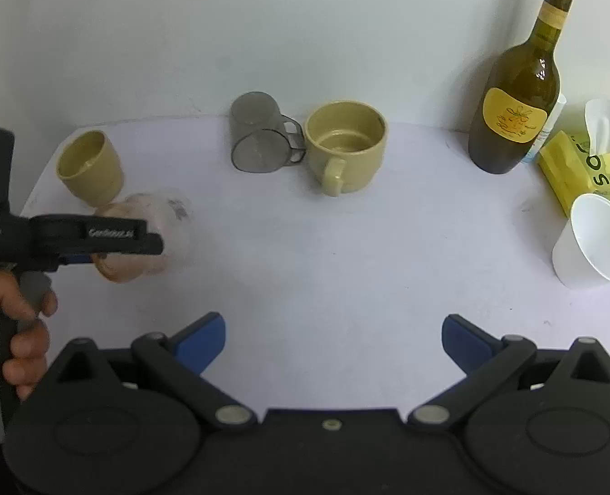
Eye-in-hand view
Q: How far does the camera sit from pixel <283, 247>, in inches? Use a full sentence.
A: The camera sees pixel <283, 247> at a depth of 14.3 in.
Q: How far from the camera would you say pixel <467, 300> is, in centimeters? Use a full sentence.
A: Looking through the camera, pixel <467, 300> is about 31.5 cm away.
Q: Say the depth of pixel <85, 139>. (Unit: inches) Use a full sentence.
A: From the viewpoint of this photo, pixel <85, 139> is 15.2 in away.
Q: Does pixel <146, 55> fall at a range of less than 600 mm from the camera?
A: Yes.
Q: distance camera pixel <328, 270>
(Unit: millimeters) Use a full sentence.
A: From the lens, pixel <328, 270> is about 345 mm away.
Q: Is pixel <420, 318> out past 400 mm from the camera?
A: No.
